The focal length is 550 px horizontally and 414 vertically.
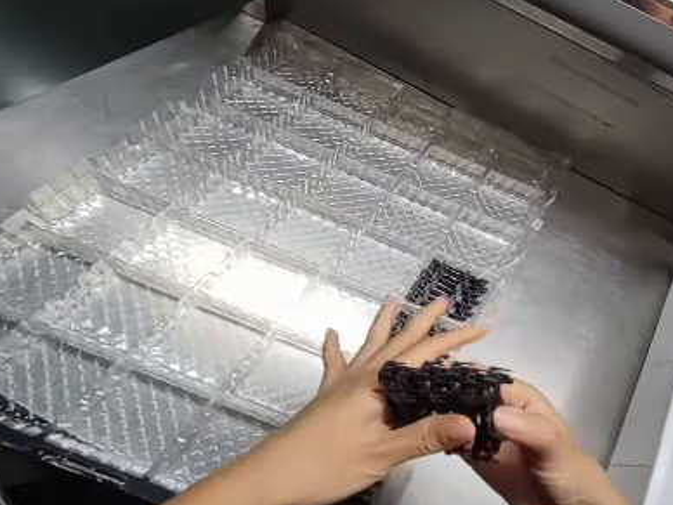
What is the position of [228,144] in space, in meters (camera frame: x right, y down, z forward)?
(-0.120, -0.164, 0.658)

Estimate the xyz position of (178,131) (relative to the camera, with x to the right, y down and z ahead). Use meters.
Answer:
(-0.173, -0.181, 0.658)

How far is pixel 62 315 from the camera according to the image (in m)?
0.590

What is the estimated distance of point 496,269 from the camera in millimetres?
609

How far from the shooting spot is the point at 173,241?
628mm

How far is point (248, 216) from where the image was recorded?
62.9 centimetres

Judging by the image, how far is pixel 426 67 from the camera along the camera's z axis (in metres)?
0.679

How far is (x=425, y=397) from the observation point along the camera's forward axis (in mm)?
308

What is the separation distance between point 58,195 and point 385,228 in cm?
31.7

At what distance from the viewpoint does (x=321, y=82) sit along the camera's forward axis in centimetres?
69.3

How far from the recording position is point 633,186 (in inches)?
26.04

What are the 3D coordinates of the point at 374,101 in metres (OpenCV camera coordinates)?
(0.043, -0.253, 0.685)

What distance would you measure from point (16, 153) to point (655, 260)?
2.412 ft

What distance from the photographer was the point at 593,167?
2.154ft
